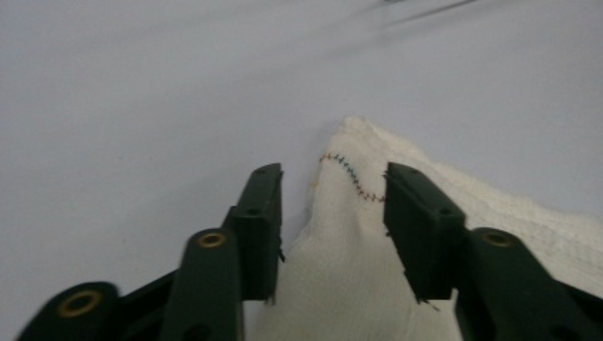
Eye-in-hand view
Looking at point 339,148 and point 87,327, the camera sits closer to point 87,327.
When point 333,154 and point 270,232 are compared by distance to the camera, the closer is point 270,232.
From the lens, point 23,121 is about six inches away.
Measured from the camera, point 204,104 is six inches away.
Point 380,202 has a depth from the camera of four inches.
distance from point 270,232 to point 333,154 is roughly two inches
